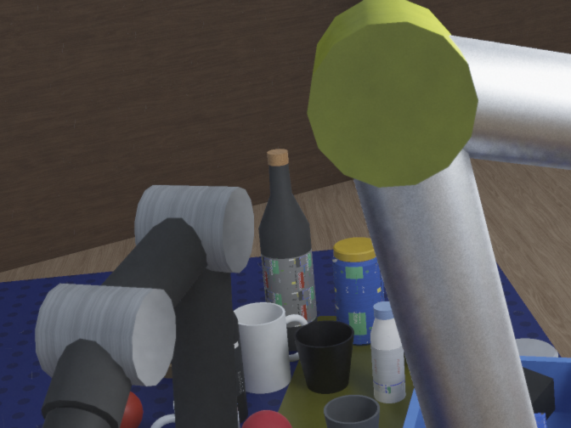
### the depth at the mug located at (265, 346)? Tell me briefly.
Somewhere near 1.4 metres.

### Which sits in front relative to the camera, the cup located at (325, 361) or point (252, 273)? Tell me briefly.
The cup located at (325, 361).

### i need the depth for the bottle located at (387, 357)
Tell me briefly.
Looks like 1.3 metres.

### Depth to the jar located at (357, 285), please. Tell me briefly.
Roughly 1.5 metres from the viewpoint.

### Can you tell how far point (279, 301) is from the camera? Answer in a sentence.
The camera is 1.5 metres from point (279, 301).

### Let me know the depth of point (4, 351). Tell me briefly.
1.6 metres or so.

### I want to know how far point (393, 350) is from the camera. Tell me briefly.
Estimated at 1.3 metres.

